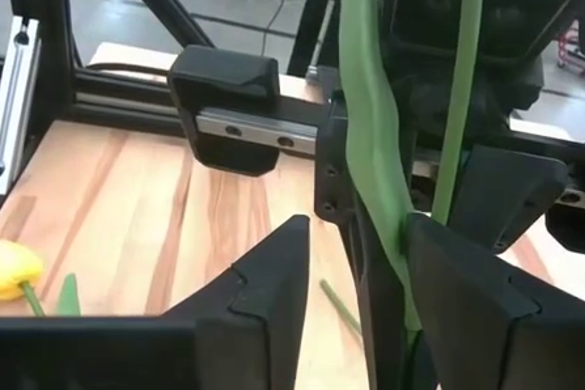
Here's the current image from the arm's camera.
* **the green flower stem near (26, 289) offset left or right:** left 20.5 centimeters
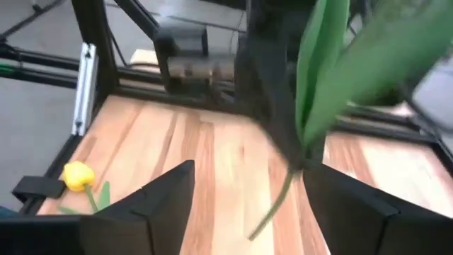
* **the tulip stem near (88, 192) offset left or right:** left 20.3 centimeters
